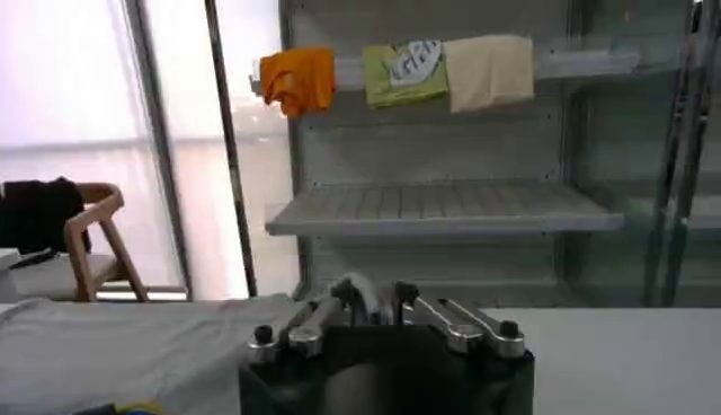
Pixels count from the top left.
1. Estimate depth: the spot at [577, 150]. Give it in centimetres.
117.1 cm.
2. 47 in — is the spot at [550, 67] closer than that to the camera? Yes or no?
Yes.
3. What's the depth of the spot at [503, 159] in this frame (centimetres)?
125.1 cm.
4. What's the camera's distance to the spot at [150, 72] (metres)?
1.577 m.
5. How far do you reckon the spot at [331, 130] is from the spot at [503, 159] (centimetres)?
58.9 cm.
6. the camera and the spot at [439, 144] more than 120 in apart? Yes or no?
No.
